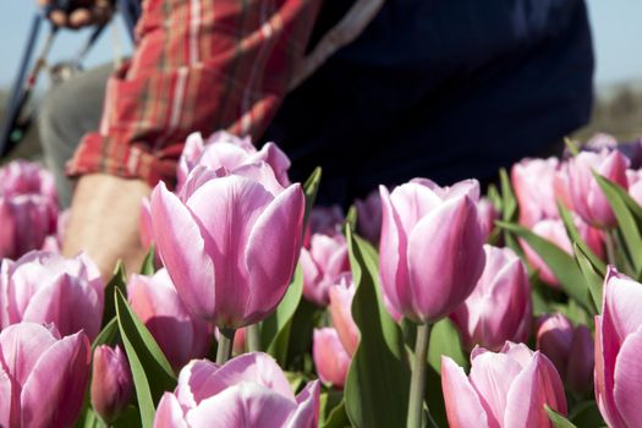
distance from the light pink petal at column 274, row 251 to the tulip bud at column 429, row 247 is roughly 3 inches
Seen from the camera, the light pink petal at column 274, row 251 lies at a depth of 23 inches.
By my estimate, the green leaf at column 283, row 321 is 31 inches from the camera.
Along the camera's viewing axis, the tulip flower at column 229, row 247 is 24 inches out.
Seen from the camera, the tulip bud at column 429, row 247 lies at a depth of 25 inches.
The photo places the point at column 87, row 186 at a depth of 44 inches.
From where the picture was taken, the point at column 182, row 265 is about 24 inches away.
